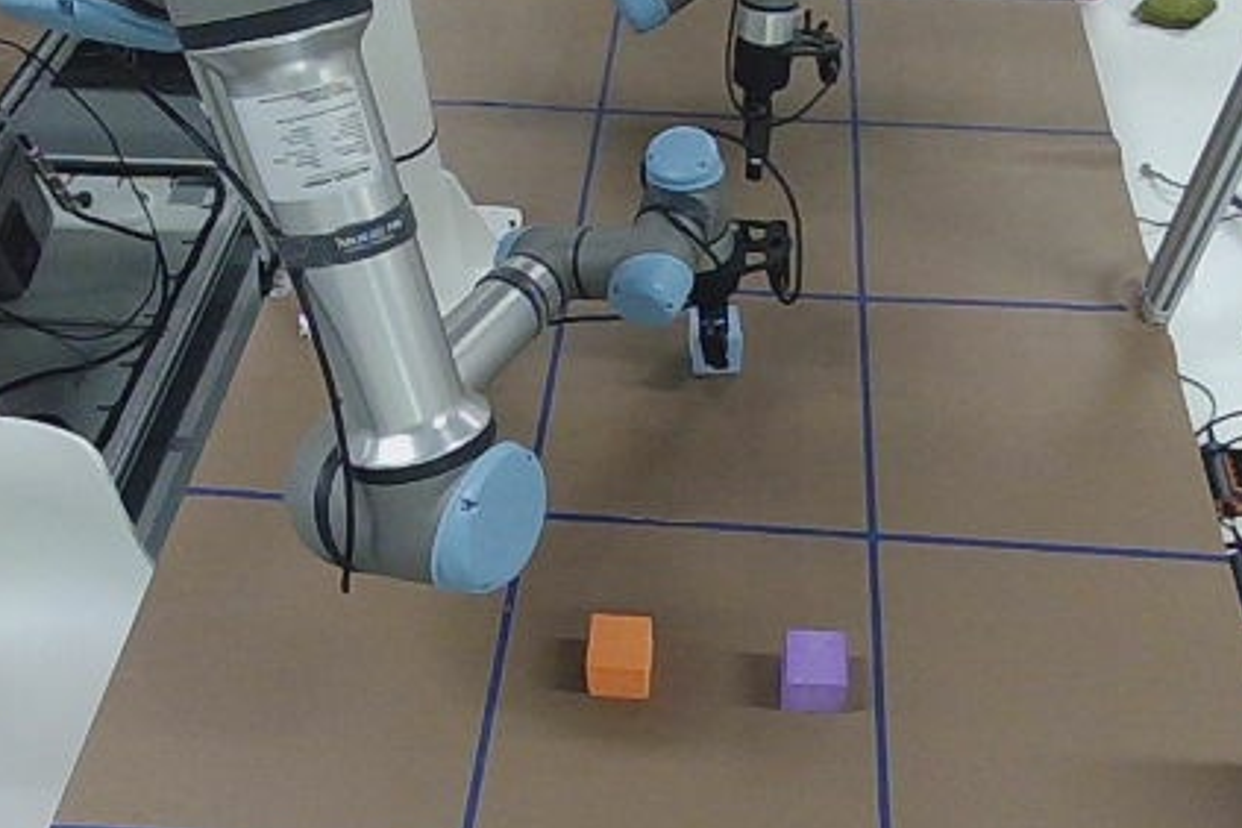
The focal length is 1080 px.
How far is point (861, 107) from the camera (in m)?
1.716
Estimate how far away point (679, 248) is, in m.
1.062
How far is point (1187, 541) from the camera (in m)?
1.225
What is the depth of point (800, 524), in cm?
124.0
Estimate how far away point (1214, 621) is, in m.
1.166
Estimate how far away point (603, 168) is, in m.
1.615
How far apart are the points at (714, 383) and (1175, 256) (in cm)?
59.3
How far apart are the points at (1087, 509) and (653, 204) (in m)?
0.609
